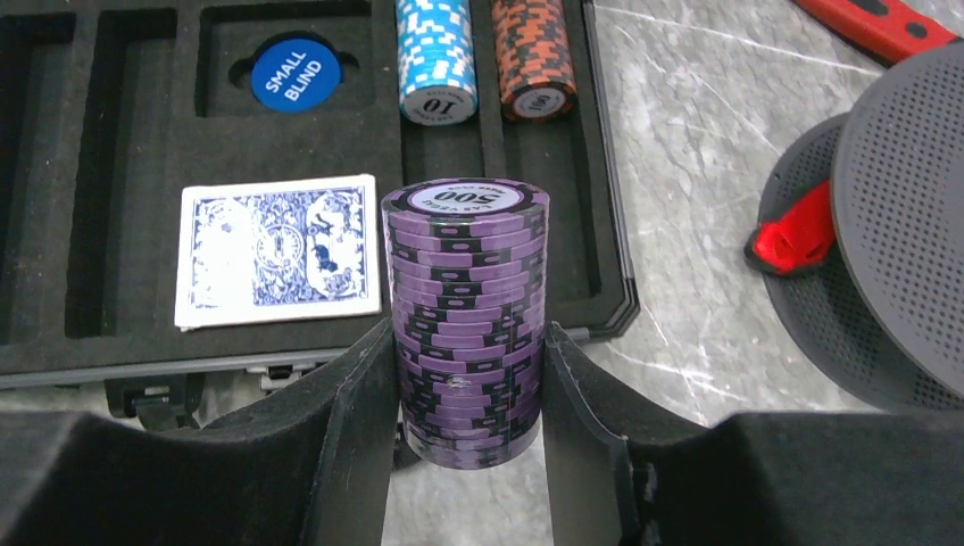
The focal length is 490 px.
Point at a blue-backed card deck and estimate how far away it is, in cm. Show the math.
Pixel: (279, 250)
Edges: (269, 183), (279, 320)
Size in the image = √((279 - 269)² + (320 - 183)²) = 137 px
Physical size ≈ 6.5 cm
Distance = focal length · physical size / size in the image = 490 · 6.5 / 137 = 23.2 cm
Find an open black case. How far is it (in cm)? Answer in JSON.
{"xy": [284, 142], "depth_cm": 24.4}
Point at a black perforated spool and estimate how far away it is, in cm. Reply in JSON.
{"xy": [898, 228], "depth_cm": 23.5}
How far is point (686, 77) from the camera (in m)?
0.325
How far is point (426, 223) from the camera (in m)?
0.105
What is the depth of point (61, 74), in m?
0.272
